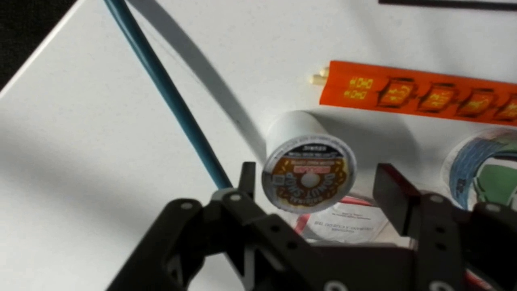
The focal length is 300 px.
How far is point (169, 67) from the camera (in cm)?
16.4
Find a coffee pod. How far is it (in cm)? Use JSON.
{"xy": [309, 163], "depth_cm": 15.2}
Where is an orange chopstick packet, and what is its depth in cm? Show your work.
Location: (423, 91)
Edges: (417, 115), (422, 71)
Span in pixels = √((422 − 417)² + (115 − 71)²) = 44 px
Real span ≈ 2.7 cm
Depth = focal length × real span ÷ span in pixels = 300 × 2.7 ÷ 44 = 18.4 cm
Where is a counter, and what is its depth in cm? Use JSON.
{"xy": [89, 141], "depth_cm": 18.4}
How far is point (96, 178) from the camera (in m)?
0.198
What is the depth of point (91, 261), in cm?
23.7
